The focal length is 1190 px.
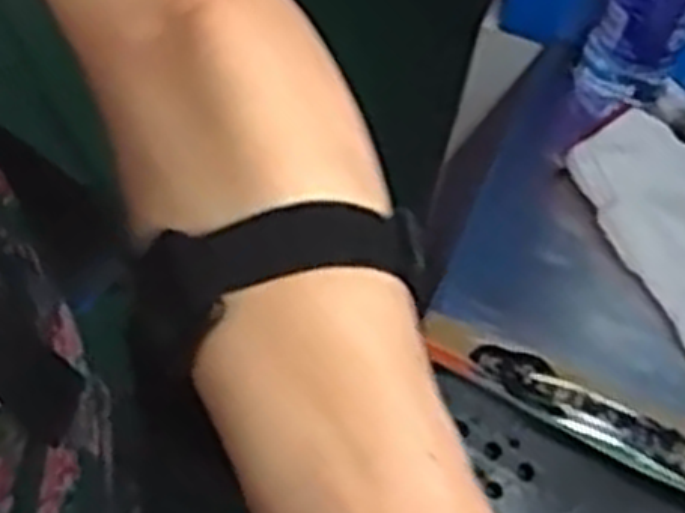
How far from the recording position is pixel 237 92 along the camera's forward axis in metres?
0.34

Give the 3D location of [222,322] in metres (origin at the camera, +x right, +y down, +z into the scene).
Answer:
(-0.033, 0.017, 0.327)

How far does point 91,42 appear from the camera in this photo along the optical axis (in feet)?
1.21

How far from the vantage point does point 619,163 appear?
0.78 m

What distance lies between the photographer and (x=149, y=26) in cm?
35.5

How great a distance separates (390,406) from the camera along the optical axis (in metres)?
0.31

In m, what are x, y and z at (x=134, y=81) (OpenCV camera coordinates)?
(-0.065, -0.054, 0.361)

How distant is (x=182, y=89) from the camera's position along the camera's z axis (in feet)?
1.16

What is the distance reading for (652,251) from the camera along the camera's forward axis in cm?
77.6

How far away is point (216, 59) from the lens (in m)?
0.35

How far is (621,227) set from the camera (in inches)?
30.93

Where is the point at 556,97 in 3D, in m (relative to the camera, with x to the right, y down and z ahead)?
(0.159, -0.122, 0.902)
